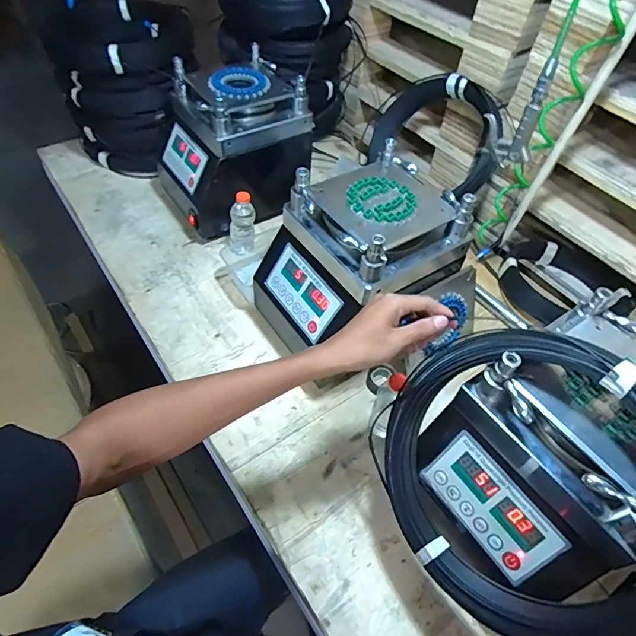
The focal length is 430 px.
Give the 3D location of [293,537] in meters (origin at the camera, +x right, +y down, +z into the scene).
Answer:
(-0.033, 0.304, 0.601)

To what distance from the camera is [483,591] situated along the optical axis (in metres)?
0.461

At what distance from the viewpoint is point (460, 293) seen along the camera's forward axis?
744mm

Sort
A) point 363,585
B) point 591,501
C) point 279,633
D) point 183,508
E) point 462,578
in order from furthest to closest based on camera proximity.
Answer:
1. point 183,508
2. point 279,633
3. point 363,585
4. point 462,578
5. point 591,501

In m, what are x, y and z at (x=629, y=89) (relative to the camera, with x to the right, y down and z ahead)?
(0.563, -0.414, 0.786)

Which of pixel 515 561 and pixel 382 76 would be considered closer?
pixel 515 561

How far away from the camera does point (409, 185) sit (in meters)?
0.678

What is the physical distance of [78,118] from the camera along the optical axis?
98.8 cm

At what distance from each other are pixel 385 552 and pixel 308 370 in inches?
12.47

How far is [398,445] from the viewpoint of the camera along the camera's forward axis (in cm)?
53.1

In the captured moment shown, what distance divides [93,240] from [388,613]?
33.95 inches

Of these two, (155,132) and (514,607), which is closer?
(514,607)

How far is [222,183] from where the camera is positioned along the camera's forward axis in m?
0.875

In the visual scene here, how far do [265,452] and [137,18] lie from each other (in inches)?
41.68

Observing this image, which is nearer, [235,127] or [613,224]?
[235,127]

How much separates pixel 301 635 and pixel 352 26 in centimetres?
156.4

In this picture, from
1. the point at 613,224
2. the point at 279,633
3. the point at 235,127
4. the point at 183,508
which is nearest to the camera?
the point at 235,127

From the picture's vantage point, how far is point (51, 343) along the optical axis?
944mm

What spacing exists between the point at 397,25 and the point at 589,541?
131.1cm

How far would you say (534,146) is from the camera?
0.849 metres

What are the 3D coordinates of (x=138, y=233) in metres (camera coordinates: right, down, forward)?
(-0.393, -0.185, 0.951)

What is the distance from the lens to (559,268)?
1007 mm

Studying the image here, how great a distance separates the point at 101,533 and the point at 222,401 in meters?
0.435
